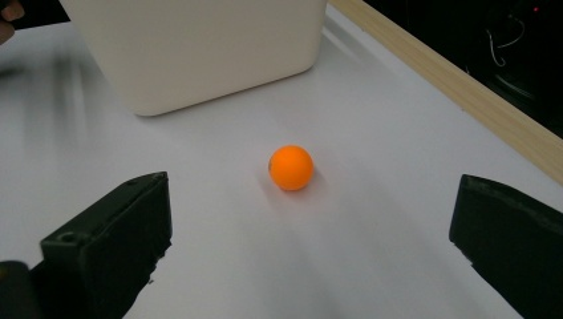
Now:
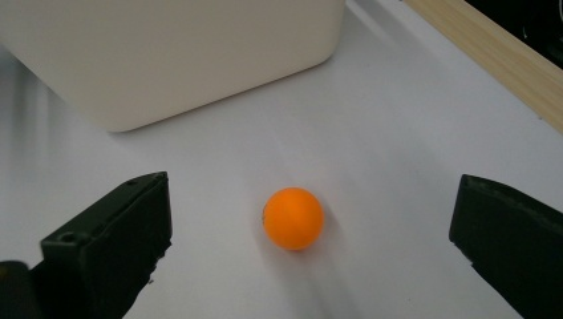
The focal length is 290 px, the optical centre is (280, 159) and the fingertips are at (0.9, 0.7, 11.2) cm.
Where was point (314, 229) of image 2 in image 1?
[306, 172]
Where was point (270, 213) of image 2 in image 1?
[275, 161]
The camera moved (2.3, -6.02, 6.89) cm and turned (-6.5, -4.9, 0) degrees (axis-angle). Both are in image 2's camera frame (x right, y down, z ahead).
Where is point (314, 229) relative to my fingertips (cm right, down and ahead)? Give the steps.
In image 1: (306, 172)
Lens distortion: small
Without the rotation = (306, 172) rotated by (6.5, 4.9, 0) degrees = (331, 139)
Parallax in y = 139 − 229 = -90 px
Pixels from centre = 139 − 159 = -20 px
Depth = (focal length × move down − pixels from centre × move ahead) ÷ parallax = (290 × (-6.02) − (-20) × 6.89) ÷ (-90) = (-1745.8 − (-137.8)) ÷ (-90) = -1608 ÷ (-90) = 17.9 cm
Right of the camera = (x − centre x) × depth ÷ focal length = (314 − 280) × 17.9 ÷ 290 = 2.1 cm
Down from the camera = (y − centre y) × depth ÷ focal length = (229 − 159) × 17.9 ÷ 290 = 4.3 cm
From the fingertips = (right, down, depth) − fingertips = (2.1, 4.3, 17.9) − (0.9, 0.7, 11.2) = (1.2, 3.6, 6.7) cm
Between the fingers? no
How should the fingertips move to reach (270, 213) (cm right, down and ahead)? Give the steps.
In image 1: (275, 161)
Lens distortion: small
Without the rotation = (275, 161) rotated by (6.5, 4.9, 0) degrees = (300, 128)
Parallax in y = 128 − 213 = -85 px
Pixels from centre = 128 − 159 = -31 px
Depth = (focal length × move down − pixels from centre × move ahead) ÷ parallax = (290 × (-6.02) − (-31) × 6.89) ÷ (-85) = (-1745.8 − (-213.59)) ÷ (-85) = -1532.21 ÷ (-85) = 18.0 cm
Right of the camera = (x − centre x) × depth ÷ focal length = (270 − 280) × 18.0 ÷ 290 = -0.6 cm
Down from the camera = (y − centre y) × depth ÷ focal length = (213 − 159) × 18.0 ÷ 290 = 3.4 cm
From the fingertips = (right, down, depth) − fingertips = (-0.6, 3.4, 18.0) − (0.9, 0.7, 11.2) = (-1.5, 2.7, 6.8) cm
Between the fingers? no
